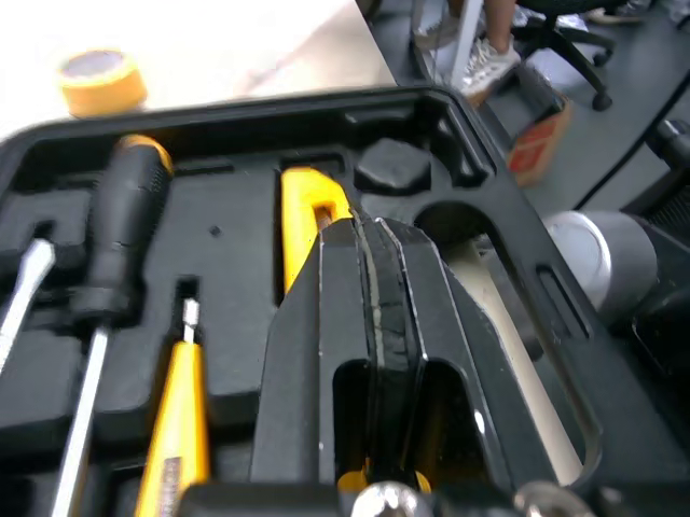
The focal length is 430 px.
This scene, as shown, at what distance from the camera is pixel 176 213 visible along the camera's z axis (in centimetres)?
14.4

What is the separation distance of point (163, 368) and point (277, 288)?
0.04 meters

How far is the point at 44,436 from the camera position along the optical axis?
0.10m

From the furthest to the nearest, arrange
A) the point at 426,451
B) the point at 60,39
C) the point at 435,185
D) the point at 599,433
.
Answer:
the point at 60,39 → the point at 435,185 → the point at 599,433 → the point at 426,451

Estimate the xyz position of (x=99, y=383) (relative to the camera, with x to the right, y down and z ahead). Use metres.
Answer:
(-0.062, 0.032, 0.105)

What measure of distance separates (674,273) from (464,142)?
22.5 cm

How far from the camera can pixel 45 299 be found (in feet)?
0.40

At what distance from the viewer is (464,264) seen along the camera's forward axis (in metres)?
0.15

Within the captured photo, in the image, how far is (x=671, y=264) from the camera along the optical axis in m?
0.29

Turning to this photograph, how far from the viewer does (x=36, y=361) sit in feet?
0.36

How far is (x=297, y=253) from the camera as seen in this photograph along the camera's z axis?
125 mm

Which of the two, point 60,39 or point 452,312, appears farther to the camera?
point 60,39

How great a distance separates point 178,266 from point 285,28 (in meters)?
0.23

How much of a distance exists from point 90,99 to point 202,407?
0.17 m

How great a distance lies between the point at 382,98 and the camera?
17.7cm

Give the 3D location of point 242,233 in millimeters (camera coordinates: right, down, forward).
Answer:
(-34, -8, 138)

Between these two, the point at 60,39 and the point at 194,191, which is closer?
the point at 194,191

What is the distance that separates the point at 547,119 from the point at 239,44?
208mm

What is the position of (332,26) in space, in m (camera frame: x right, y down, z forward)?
(-0.009, -0.157, 0.285)

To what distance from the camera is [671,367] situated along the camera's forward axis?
24.9 centimetres

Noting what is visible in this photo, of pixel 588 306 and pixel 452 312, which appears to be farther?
pixel 588 306

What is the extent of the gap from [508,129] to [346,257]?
0.11 metres

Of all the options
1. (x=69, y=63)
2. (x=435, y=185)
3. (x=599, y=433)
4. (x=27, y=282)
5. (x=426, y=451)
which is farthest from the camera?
(x=69, y=63)
